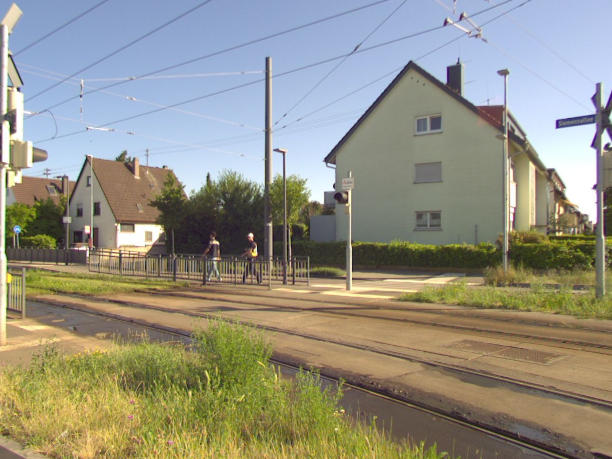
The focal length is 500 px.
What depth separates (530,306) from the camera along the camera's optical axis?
11.1 metres

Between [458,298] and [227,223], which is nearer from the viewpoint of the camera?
[458,298]

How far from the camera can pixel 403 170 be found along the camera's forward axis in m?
31.1

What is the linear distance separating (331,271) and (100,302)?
13026 millimetres

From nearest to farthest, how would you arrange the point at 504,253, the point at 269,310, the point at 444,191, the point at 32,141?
the point at 32,141
the point at 269,310
the point at 504,253
the point at 444,191

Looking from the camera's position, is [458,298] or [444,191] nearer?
[458,298]

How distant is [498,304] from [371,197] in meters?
20.8

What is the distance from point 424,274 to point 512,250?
12.5ft

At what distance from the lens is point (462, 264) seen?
78.3ft

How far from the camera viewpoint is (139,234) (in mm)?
48701

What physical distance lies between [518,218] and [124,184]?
3686 centimetres

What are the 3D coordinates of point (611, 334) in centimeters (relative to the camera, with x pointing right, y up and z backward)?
(464, -157, -828)

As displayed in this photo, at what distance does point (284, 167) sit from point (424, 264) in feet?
34.1

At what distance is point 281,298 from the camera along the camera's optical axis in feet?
43.3

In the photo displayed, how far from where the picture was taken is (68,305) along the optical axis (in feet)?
36.0

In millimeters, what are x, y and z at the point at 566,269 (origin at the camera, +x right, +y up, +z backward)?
(10896, -1660, -22623)

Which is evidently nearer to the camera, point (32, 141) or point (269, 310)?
point (32, 141)

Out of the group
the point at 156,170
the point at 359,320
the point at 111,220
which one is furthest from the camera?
the point at 156,170

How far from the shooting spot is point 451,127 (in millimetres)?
29793

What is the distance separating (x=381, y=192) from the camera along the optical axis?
31676 millimetres

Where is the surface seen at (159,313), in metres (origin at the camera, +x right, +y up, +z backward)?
(-2.96, -1.67, -9.85)

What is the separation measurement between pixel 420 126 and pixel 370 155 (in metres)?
3.31

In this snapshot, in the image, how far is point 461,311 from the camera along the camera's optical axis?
35.8ft
